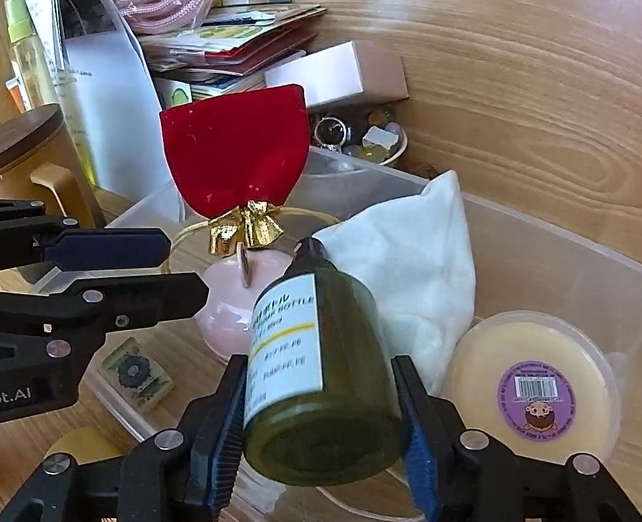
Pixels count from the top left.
Q1. Does the gap between the lens and the small patterned tile at (137, 373) exceed 9 centimeters?
A1. yes

Q2. Does the gap between the lens and the round yellow tub at (534, 389) exceed 5 centimeters?
A2. yes

Q3. How far off is the green spray bottle at (318, 358) from whoever took this picture?
A3. around 8.3 centimeters

Q4. From this vantage point, how far off is point (470, 140)?
A4. around 25.9 centimeters

Q5. Distance of point (65, 187) from the lens?
A5. around 18.6 centimeters

Q6. Seen from the camera, which is farther off, point (79, 102) or point (221, 62)?
A6. point (79, 102)

Q7. What is the true 3D distance from the small patterned tile at (137, 373) to the round yellow tub at (534, 389)?
A7. around 17.8 centimeters

Q8. Between point (64, 460) and point (115, 247), how much farther out is the latter?
A8. around 9.0 centimeters

